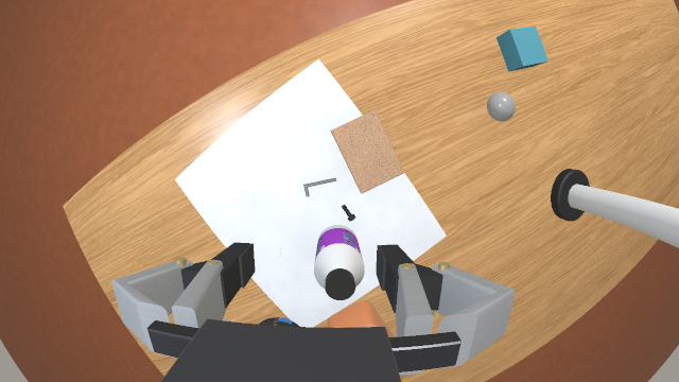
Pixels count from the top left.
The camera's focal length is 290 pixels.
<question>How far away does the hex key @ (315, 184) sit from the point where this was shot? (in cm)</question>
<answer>approximately 38.7 cm</answer>
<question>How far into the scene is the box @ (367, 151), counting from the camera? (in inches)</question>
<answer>approximately 14.3 in</answer>
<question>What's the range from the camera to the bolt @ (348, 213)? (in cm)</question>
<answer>approximately 39.0 cm</answer>
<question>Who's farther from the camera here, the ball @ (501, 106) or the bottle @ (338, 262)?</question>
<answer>the ball</answer>
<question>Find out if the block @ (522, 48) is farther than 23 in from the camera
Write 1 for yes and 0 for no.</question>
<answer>0</answer>
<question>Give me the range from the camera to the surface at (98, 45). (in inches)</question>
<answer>approximately 42.8 in</answer>
